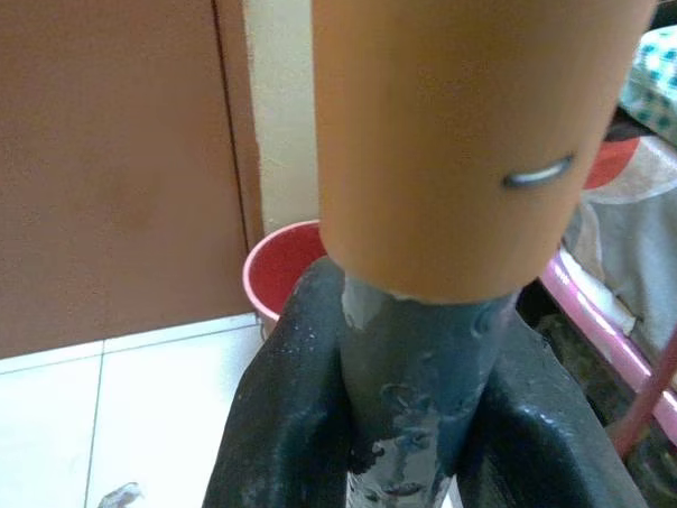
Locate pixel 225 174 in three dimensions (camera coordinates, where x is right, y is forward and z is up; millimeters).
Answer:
(-185, 758, 130)

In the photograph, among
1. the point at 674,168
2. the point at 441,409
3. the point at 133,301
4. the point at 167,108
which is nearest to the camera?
the point at 441,409

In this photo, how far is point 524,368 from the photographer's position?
0.202 feet

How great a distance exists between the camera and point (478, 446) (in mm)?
64

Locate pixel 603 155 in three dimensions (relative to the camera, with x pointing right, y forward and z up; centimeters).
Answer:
(36.2, 61.3, 13.5)

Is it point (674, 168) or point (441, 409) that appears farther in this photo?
point (674, 168)

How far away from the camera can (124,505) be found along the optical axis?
0.731 metres

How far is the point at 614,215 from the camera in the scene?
0.610 meters

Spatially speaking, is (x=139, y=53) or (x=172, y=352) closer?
(x=139, y=53)

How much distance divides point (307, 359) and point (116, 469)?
879 millimetres

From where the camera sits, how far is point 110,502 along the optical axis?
2.399ft

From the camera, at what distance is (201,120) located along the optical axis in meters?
0.687

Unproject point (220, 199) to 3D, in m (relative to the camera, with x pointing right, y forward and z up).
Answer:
(-0.202, 0.787, 0.093)

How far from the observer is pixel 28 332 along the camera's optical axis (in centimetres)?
86.3

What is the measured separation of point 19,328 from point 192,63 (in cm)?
59.5

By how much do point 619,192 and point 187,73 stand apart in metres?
0.609

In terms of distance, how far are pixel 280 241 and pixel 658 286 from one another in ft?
1.881

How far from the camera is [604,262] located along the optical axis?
0.632 metres

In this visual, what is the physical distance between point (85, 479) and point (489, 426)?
905 millimetres

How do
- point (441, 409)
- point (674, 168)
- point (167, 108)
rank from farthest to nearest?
point (167, 108) → point (674, 168) → point (441, 409)

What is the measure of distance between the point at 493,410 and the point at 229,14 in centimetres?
65.5

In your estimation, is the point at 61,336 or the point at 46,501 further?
the point at 61,336

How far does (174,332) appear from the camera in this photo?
958mm
